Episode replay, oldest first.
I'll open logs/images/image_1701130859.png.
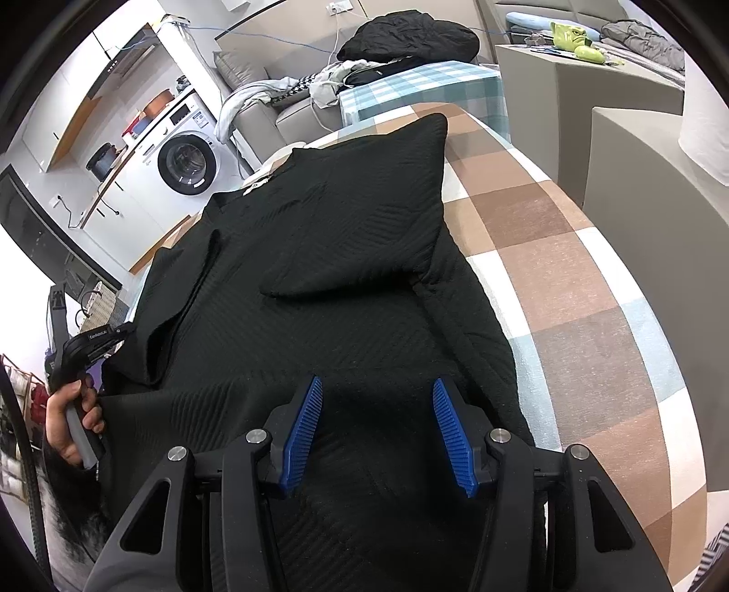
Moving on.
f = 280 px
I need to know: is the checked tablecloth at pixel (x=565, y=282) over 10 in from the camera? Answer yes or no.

No

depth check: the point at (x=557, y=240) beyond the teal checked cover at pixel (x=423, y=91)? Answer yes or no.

No

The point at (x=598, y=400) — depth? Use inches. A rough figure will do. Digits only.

4

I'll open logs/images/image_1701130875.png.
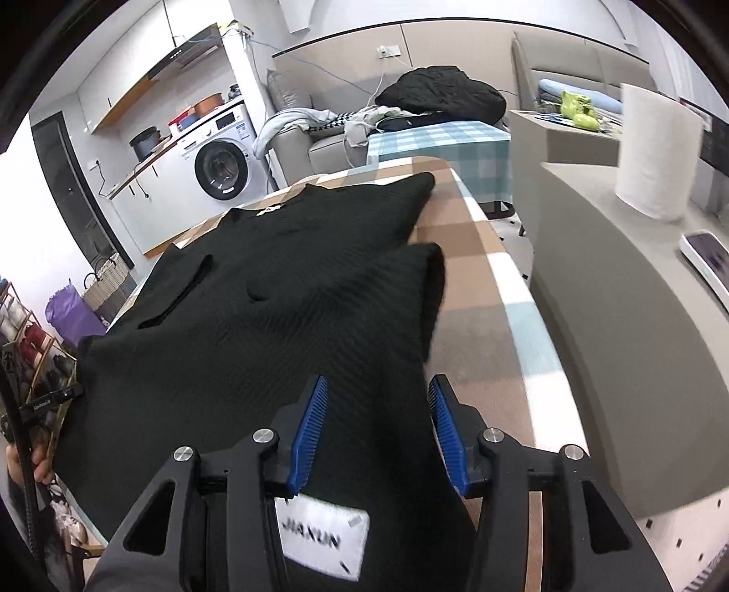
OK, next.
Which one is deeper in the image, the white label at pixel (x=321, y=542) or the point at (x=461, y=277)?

point at (x=461, y=277)

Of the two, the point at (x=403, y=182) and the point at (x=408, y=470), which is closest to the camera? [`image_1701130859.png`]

point at (x=408, y=470)

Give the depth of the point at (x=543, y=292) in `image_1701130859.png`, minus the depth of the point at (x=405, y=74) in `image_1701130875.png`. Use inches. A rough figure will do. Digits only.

-52

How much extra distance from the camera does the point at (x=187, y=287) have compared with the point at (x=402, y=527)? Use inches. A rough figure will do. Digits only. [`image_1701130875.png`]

9

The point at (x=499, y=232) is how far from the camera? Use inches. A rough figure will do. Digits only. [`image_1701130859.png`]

8

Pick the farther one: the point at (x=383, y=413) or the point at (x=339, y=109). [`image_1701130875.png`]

point at (x=339, y=109)

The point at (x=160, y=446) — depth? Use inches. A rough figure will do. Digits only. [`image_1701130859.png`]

7

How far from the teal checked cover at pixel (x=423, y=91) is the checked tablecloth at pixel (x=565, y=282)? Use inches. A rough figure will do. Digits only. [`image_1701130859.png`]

38

